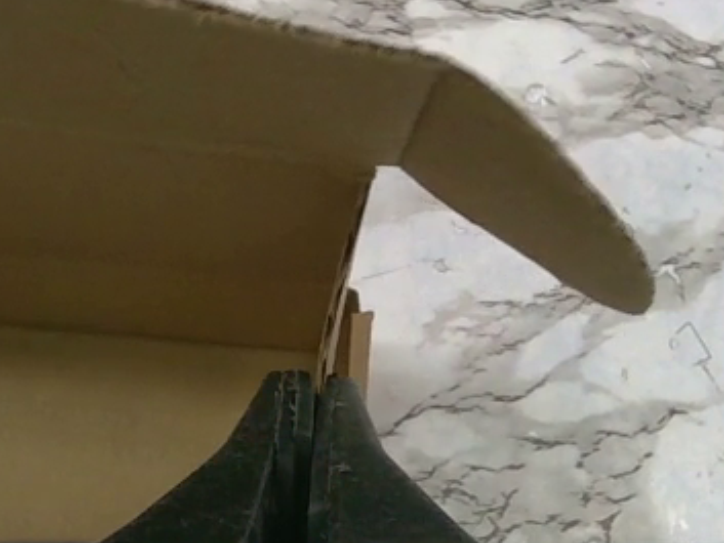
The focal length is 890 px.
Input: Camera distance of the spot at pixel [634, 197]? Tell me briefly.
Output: Looks like 28.8 centimetres.
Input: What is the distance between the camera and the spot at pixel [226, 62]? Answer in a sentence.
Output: The spot at pixel [226, 62] sits about 11.9 centimetres away.
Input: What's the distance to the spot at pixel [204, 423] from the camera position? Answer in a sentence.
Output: That's 25.4 centimetres.
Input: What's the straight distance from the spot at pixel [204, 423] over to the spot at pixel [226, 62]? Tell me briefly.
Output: Straight line: 15.5 centimetres.
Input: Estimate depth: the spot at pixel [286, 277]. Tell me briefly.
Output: Roughly 19.7 centimetres from the viewpoint.
